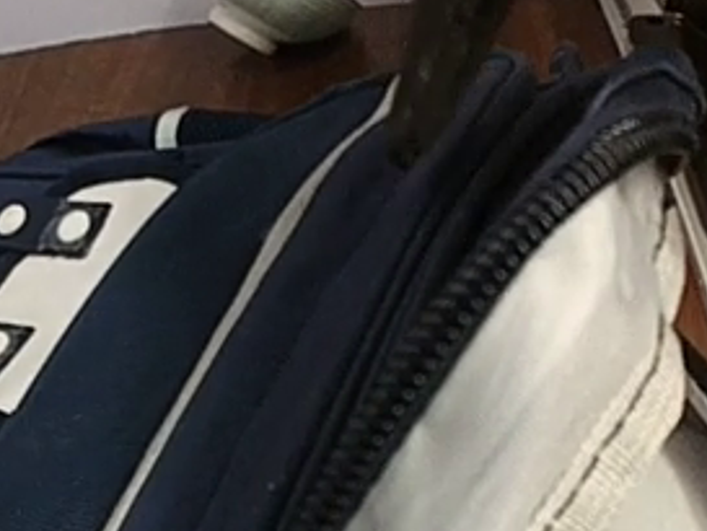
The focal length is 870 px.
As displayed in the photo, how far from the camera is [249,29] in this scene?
52.2 cm

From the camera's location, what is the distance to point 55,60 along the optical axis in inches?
23.32

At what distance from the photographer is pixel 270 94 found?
52.6cm

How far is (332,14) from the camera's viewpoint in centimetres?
51.6

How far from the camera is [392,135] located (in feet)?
0.480

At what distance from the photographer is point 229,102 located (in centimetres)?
52.6

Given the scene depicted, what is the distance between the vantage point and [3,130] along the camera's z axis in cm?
53.9

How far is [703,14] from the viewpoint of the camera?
15.93 inches

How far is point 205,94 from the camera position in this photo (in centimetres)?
53.6
